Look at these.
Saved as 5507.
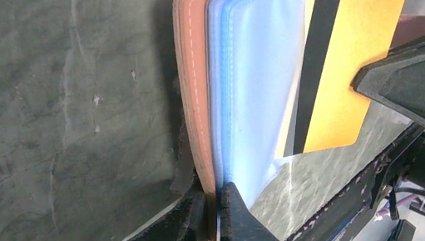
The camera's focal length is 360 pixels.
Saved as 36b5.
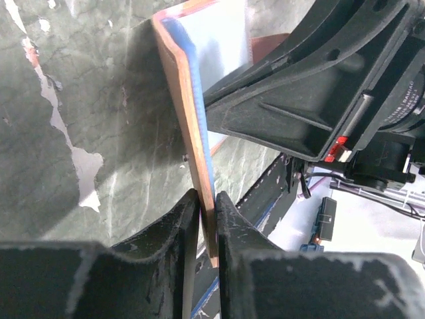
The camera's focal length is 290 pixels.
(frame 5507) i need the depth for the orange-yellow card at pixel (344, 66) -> Somewhere near 17 cm.
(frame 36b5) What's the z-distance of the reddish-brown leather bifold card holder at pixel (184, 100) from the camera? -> That's 11 cm.
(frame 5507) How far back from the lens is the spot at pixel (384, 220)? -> Around 55 cm.
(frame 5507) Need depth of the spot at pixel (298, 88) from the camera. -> 17 cm or so.
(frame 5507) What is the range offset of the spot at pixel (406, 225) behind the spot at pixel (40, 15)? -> I'd say 57 cm.
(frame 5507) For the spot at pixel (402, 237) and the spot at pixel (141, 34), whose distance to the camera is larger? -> The spot at pixel (402, 237) is more distant.
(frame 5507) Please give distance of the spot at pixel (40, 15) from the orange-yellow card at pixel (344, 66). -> Around 13 cm, point to point.
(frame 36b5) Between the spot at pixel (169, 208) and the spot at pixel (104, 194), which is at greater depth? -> My answer is the spot at pixel (169, 208).
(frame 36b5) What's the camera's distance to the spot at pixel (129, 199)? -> I'd estimate 18 cm.
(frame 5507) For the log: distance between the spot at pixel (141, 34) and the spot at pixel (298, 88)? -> Straight line: 9 cm.
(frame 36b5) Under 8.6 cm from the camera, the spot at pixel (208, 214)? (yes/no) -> no
